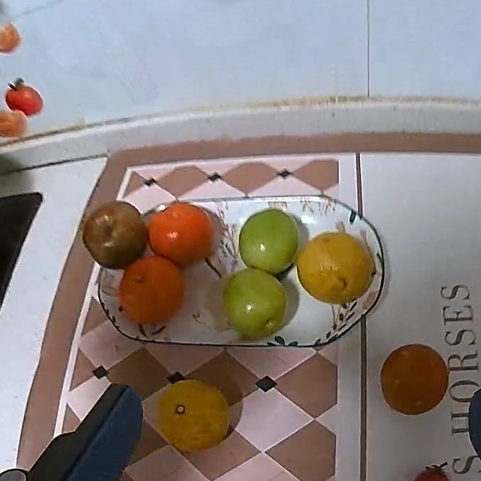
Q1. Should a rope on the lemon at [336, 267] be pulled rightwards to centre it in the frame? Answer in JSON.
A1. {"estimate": "no"}

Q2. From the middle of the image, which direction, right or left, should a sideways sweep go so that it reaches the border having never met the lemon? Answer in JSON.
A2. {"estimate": "left"}

